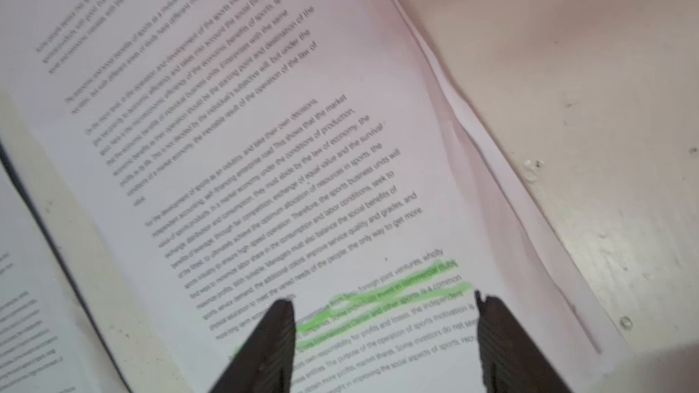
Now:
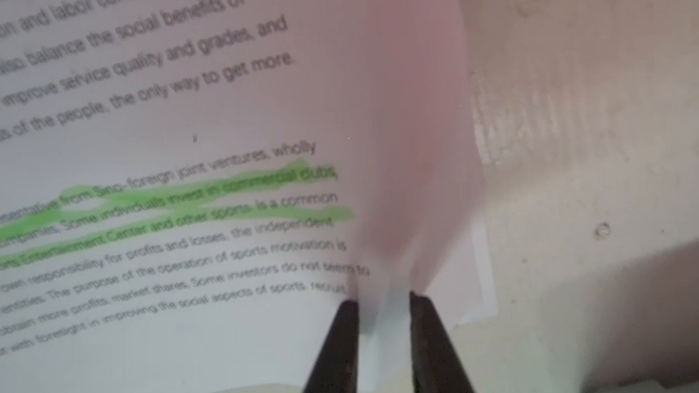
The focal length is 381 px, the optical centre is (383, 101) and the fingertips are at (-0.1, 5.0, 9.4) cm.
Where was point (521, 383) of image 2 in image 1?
out of view
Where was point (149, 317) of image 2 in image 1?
[376, 378]
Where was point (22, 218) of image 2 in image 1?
[314, 317]
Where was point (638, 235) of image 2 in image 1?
[658, 329]
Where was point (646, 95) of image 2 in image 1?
[622, 227]
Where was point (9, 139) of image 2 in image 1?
[309, 274]
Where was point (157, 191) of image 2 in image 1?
[372, 292]
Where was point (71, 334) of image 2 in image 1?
[338, 392]
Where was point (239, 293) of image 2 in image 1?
[423, 353]
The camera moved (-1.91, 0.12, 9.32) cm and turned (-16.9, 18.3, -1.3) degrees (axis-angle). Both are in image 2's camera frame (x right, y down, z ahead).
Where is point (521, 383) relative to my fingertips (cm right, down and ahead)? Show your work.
Match in image 1: out of view, so can't triangulate
Depth ~ 13.8 cm
Right of the camera ~ 5.0 cm
Down from the camera ~ 9.6 cm
Offset = (right, down, depth) - fingertips = (5.0, 9.6, 13.8) - (-0.1, 5.0, 9.4) = (5.1, 4.6, 4.4) cm
Would closing now pinch that exact spot? no
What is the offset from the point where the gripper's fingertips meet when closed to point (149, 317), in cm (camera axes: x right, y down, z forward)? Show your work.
Match in image 1: (376, 378)
Lens distortion: small, but non-square pixels can throw off triangulation
Depth ~ 11.1 cm
Right of the camera ~ -6.8 cm
Down from the camera ~ 5.9 cm
Offset = (right, down, depth) - fingertips = (-6.8, 5.9, 11.1) - (-0.1, 5.0, 9.4) = (-6.7, 0.9, 1.7) cm
Would closing now pinch that exact spot? no
